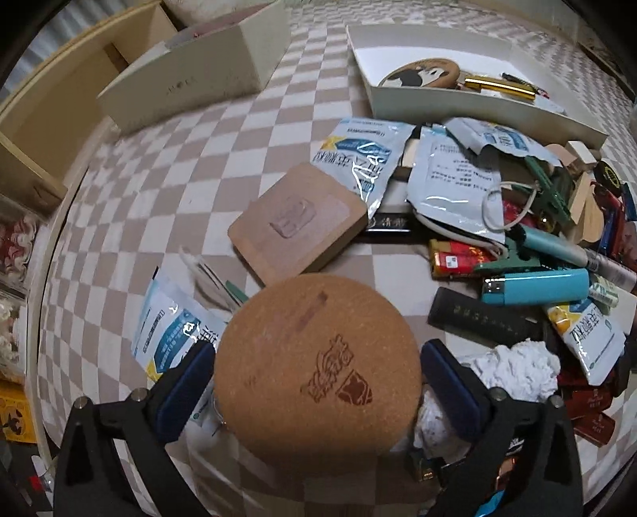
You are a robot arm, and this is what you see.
* **nearest to cam (pixel <229, 94>|pixel <147, 386>):** pixel <147, 386>
* **depth to pixel <236, 225>:** 0.15 meters
* **pixel <318, 379> z-depth:** 0.08 meters
* **pixel <318, 379> → pixel <410, 405> length:** 0.04 meters
